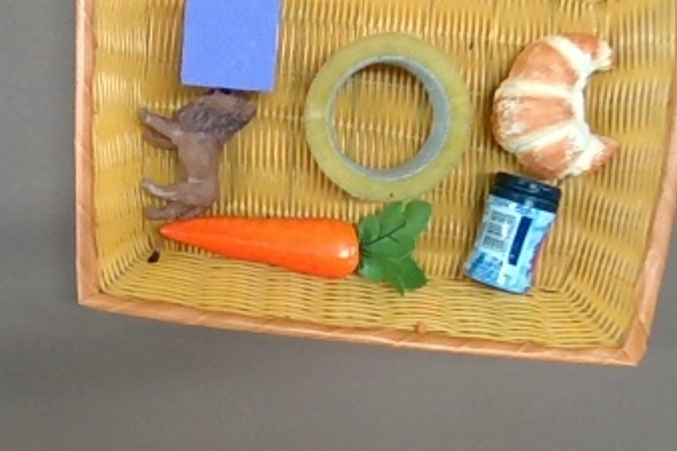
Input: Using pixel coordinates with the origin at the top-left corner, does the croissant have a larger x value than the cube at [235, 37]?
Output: Yes
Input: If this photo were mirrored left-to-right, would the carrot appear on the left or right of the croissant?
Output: Right
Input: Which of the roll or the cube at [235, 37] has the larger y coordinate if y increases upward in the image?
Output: The cube
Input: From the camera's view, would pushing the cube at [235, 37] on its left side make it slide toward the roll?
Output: Yes
